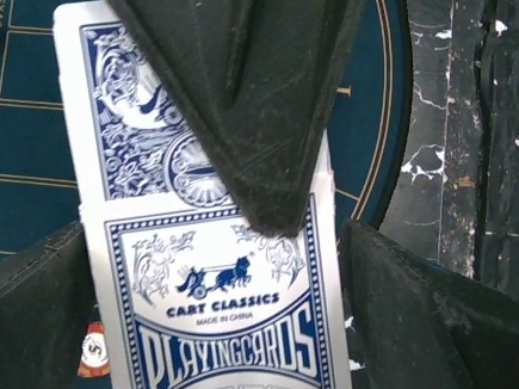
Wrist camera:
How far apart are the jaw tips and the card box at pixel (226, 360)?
4.1 cm
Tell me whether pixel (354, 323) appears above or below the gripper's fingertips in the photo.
below
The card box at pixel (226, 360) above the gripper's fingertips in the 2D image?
no
